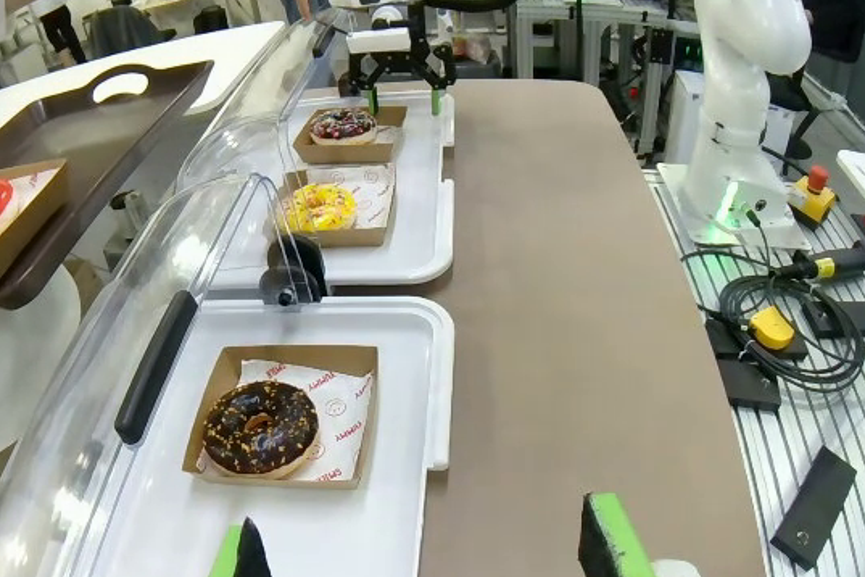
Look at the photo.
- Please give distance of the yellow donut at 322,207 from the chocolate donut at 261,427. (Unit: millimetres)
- 301 mm
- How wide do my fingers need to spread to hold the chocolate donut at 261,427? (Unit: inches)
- 3.6 in
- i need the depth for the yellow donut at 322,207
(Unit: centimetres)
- 65.0 cm
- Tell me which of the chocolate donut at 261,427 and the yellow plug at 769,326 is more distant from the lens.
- the yellow plug
